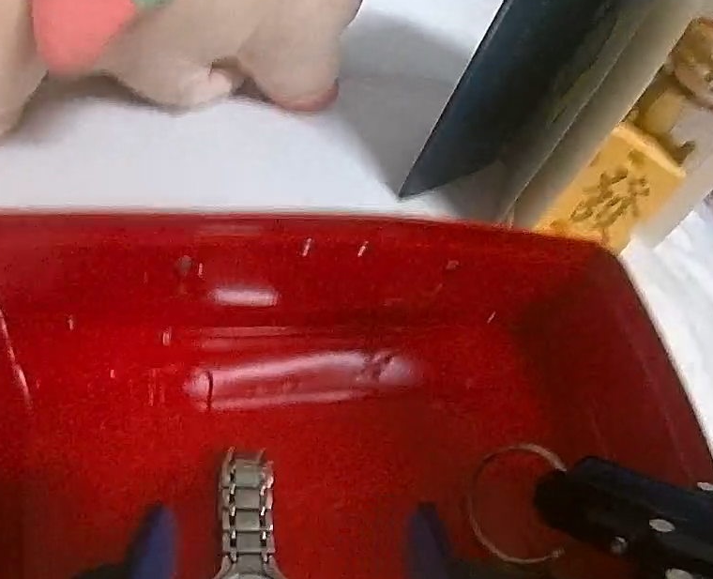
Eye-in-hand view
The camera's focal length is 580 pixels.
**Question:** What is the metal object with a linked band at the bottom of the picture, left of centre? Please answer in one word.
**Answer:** Watch

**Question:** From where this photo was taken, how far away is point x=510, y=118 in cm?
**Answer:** 31.4 centimeters.

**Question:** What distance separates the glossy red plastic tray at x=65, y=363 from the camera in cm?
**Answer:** 18.9 centimeters.

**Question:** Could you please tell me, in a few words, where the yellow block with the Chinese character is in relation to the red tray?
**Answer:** Behind it, outside the tray

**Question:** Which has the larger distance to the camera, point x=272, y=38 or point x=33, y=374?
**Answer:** Point x=272, y=38.

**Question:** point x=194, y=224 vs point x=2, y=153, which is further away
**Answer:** Point x=2, y=153.

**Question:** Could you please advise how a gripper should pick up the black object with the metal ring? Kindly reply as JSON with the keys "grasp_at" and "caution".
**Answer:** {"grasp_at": "the solid black body", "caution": "grip it gently and keep the loose ring from catching"}

